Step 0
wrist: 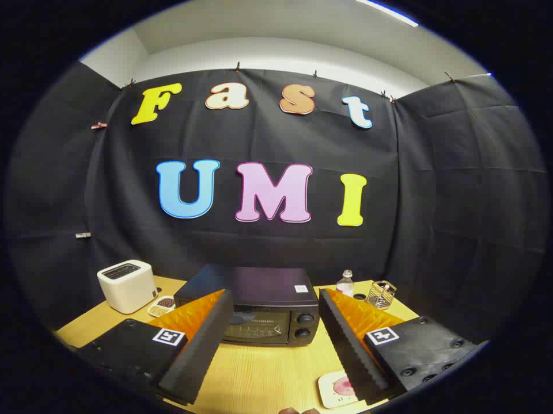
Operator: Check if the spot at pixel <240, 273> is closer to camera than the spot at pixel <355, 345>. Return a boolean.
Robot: False
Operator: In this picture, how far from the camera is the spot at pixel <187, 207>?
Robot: Approximately 792 mm
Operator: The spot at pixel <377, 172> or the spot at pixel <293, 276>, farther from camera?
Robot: The spot at pixel <377, 172>
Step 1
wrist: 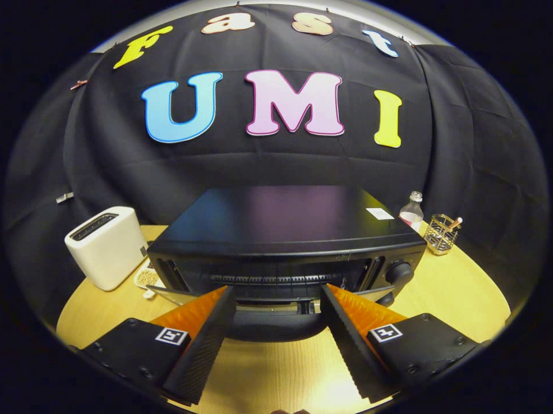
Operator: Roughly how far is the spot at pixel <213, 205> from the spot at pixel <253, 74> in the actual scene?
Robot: Approximately 580 mm
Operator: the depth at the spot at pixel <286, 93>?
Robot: Approximately 546 mm
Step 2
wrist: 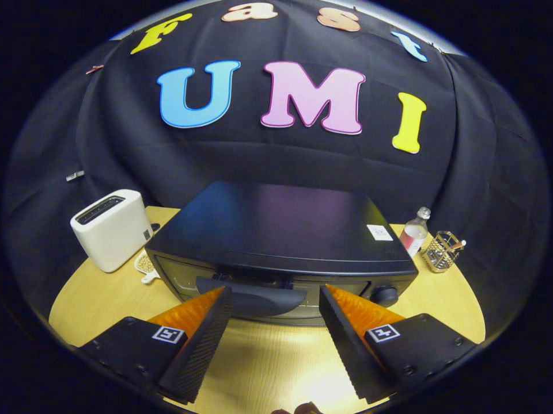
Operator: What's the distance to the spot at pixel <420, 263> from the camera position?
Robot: Approximately 375 mm
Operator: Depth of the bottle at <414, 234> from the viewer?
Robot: Approximately 349 mm
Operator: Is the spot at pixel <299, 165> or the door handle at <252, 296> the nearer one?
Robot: The door handle at <252, 296>
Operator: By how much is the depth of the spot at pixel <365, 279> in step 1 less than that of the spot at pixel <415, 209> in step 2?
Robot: 578 mm
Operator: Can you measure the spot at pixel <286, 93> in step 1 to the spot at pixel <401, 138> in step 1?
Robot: Approximately 540 mm
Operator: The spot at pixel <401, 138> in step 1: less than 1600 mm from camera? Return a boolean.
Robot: True
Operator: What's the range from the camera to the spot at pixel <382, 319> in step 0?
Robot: Approximately 77 mm
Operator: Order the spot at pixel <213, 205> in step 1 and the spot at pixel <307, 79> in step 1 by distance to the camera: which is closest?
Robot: The spot at pixel <213, 205> in step 1
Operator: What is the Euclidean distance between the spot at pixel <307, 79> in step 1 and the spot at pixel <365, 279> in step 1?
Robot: Approximately 718 mm
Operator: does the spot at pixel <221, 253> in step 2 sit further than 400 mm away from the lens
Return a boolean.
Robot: False
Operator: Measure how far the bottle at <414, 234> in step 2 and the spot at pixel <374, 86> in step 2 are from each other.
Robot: Approximately 638 mm
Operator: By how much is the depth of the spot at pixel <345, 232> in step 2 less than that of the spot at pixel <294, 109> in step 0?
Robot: 670 mm
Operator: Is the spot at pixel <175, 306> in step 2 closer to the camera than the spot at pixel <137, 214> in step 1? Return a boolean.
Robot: True
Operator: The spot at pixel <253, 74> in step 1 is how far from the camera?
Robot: Approximately 500 mm
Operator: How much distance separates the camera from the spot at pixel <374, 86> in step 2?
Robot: Approximately 508 mm
